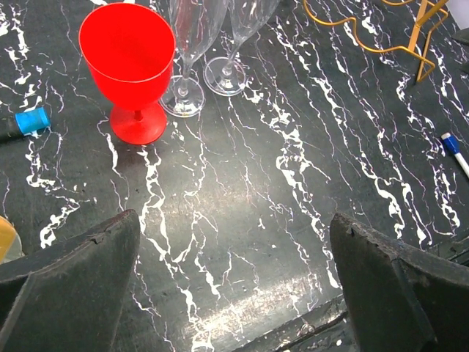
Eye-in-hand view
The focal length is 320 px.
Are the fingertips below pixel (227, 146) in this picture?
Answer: yep
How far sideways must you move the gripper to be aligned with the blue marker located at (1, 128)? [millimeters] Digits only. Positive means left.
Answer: 283
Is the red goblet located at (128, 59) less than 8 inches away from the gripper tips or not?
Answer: nope
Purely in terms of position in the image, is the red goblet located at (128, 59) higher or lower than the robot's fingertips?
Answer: higher
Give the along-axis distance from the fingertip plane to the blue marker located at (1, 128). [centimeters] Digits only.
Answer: 20.4
